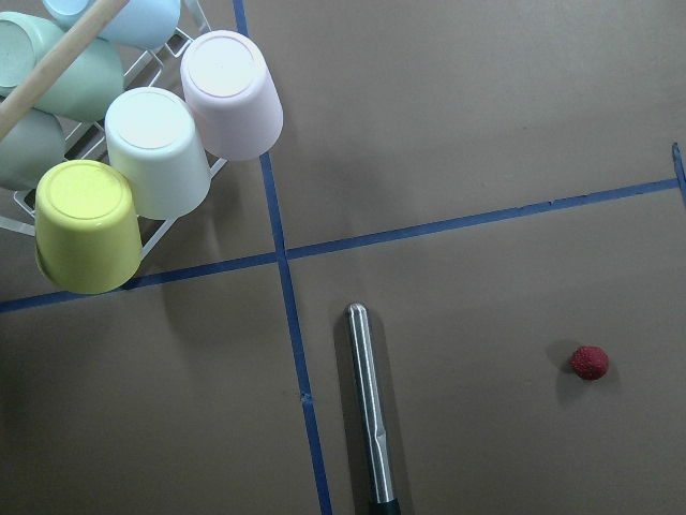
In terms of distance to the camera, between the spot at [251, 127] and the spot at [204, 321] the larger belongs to the spot at [204, 321].
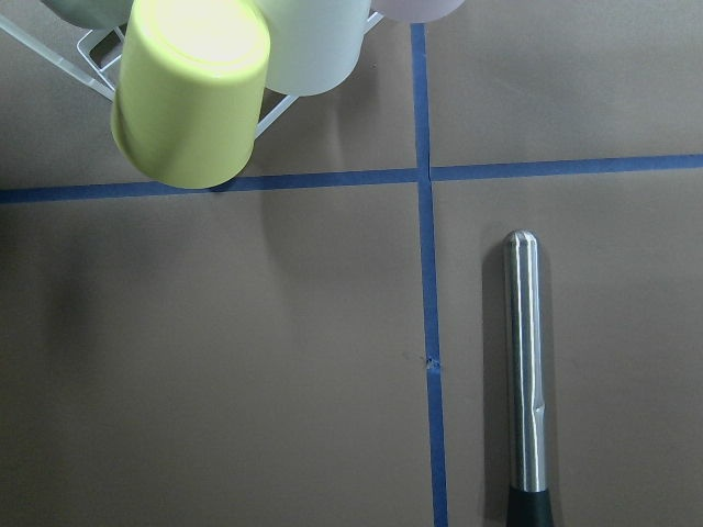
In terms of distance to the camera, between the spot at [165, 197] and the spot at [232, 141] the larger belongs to the spot at [165, 197].
